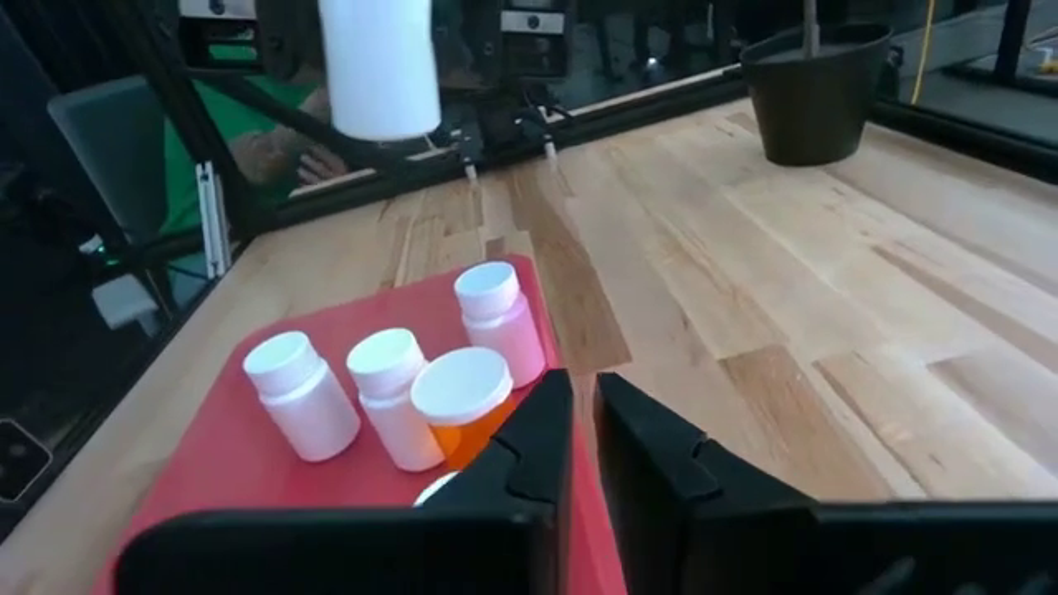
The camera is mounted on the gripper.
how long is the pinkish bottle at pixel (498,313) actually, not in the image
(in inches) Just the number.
3.0
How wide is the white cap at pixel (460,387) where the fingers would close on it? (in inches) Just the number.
1.7
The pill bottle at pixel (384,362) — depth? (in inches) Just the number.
10.4
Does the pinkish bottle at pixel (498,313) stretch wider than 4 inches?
Nope
